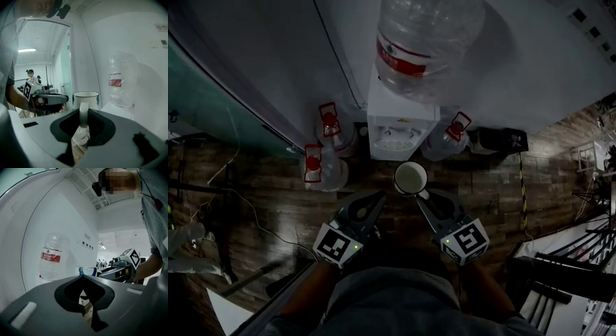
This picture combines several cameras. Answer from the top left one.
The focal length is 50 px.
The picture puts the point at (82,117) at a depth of 94 mm.
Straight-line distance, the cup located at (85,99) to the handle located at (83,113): 31 mm.
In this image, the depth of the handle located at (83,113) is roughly 94 mm.
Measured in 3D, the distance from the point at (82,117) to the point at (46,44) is 3725 mm.
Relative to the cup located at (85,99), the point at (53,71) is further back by 3492 mm.
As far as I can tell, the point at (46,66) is 1323 mm from the camera.
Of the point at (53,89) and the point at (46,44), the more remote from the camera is the point at (53,89).
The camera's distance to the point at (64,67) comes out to 1069 mm.
